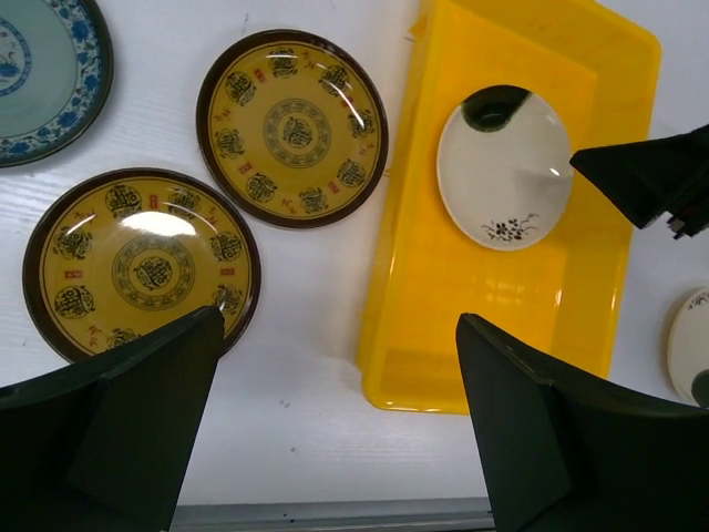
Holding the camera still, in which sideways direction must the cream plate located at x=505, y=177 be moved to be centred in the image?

left

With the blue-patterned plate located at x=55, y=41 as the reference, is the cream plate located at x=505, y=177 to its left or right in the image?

right

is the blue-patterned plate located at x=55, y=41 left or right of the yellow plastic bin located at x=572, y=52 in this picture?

left

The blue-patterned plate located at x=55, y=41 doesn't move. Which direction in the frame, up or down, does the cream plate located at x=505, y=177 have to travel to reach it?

up

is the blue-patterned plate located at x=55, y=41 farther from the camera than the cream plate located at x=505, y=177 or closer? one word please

closer

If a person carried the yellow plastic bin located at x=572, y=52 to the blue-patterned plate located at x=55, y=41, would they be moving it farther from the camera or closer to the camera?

closer

